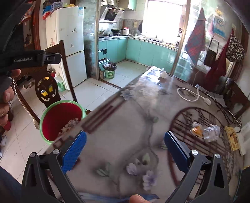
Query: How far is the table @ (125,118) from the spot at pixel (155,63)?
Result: The table @ (125,118) and the spot at pixel (155,63) sit about 2488mm from each other.
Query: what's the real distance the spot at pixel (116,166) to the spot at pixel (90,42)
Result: Measured in 3D, the distance from the spot at pixel (116,166) to the spot at pixel (90,42) is 1813mm.
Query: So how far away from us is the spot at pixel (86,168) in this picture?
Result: The depth at the spot at pixel (86,168) is 177mm.
